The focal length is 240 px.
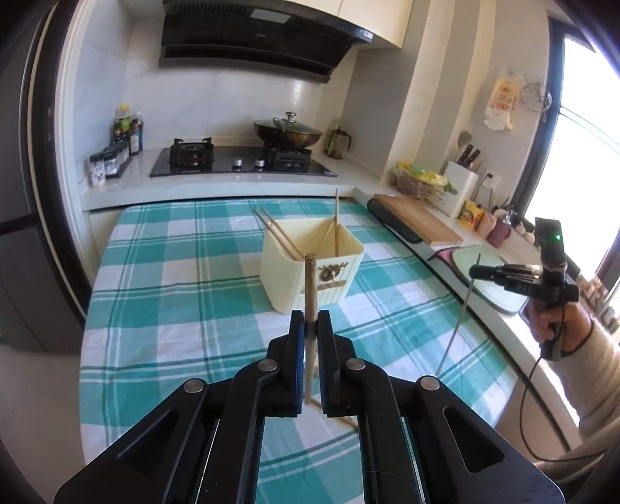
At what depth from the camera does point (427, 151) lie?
40.23 inches

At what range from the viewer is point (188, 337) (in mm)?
340

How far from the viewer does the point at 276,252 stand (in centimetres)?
38.9

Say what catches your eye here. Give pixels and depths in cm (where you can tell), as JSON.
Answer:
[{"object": "checked tablecloth", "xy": [174, 279], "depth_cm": 42.9}, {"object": "wooden chopstick", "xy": [310, 283]}, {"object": "cream utensil box", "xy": [343, 271], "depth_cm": 42.1}, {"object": "lidded wok", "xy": [287, 132]}]

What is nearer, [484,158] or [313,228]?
[313,228]

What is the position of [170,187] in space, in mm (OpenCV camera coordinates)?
(-423, -215, 629)

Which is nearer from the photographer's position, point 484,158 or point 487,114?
point 487,114

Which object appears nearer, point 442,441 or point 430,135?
point 442,441

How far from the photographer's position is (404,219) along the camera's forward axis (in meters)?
0.741

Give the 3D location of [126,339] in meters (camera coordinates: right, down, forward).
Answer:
(-0.300, 0.136, 0.295)

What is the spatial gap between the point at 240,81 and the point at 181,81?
307 millimetres

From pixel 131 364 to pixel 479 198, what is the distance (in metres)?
1.365

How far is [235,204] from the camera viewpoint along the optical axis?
719 millimetres

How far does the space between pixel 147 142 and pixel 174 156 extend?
0.386 m

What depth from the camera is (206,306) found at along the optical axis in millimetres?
402

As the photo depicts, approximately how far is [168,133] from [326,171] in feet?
2.735

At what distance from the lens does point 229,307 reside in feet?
1.359

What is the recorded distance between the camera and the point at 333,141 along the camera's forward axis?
4.195 ft
